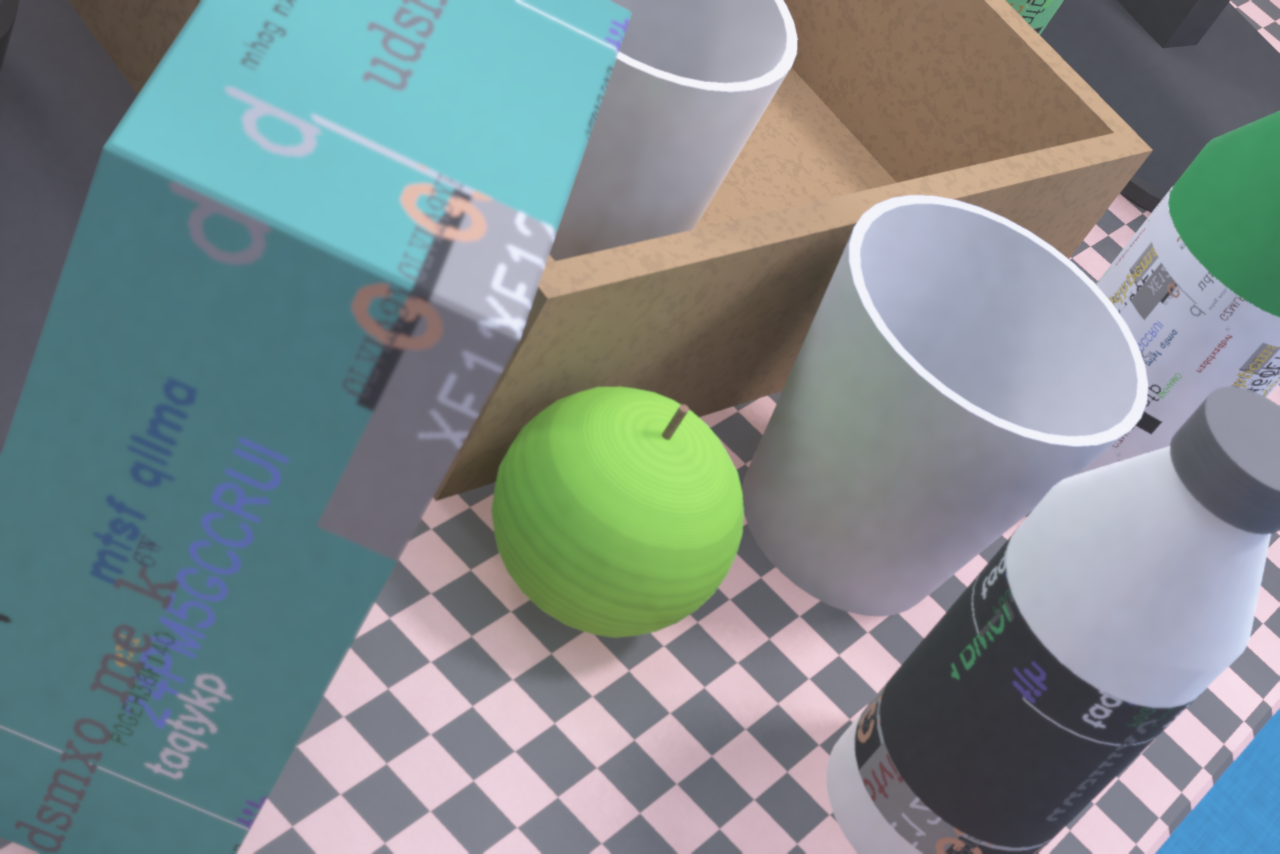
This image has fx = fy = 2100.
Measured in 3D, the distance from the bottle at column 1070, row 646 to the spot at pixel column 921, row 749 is 54 millimeters.
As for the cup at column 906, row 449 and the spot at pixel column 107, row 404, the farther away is the cup at column 906, row 449.
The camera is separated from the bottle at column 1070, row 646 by 455 millimeters.
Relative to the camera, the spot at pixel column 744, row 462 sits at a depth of 596 millimeters.
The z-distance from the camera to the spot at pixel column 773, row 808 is 513 millimeters.
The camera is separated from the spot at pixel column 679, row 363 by 562 millimeters.
